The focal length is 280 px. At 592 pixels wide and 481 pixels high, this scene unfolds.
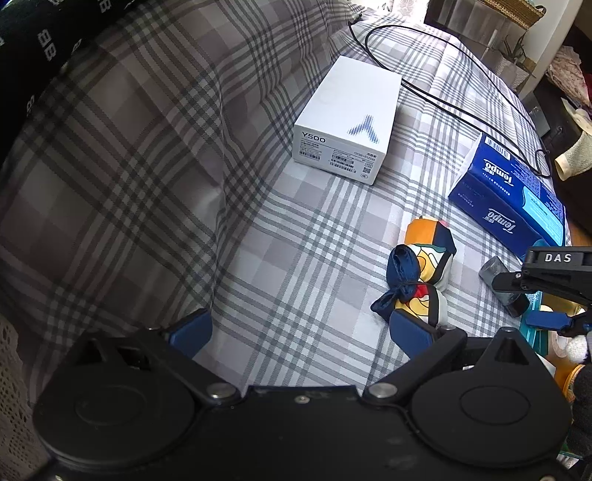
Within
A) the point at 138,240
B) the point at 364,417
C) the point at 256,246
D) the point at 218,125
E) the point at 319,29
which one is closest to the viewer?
the point at 364,417

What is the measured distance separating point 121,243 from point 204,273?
0.07 m

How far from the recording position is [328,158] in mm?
271

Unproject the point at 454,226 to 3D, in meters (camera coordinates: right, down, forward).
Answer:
(0.169, -0.019, 0.274)

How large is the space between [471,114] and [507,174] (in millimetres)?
205

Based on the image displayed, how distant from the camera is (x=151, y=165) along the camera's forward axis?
0.16m

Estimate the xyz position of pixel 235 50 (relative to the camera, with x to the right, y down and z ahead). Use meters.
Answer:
(-0.057, -0.164, 0.188)

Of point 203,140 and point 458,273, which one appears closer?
point 203,140

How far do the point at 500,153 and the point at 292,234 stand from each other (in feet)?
0.87

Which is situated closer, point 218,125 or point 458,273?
point 218,125

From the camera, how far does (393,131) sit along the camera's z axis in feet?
1.09

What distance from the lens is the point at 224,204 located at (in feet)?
0.72

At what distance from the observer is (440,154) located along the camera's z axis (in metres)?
0.32

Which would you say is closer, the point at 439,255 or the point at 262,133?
the point at 439,255

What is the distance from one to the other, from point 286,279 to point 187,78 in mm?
182

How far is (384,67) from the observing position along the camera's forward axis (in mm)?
393

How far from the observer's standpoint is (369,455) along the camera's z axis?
40mm

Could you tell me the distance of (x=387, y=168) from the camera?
30.1cm

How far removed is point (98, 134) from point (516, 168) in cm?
39.7

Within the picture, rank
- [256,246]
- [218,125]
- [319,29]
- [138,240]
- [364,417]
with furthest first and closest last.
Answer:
[319,29] > [256,246] > [218,125] > [138,240] > [364,417]

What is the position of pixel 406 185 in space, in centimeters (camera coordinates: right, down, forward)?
(11.6, -6.5, 29.1)

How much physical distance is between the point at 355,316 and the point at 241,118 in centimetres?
20.3

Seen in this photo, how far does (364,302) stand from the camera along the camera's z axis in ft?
0.76
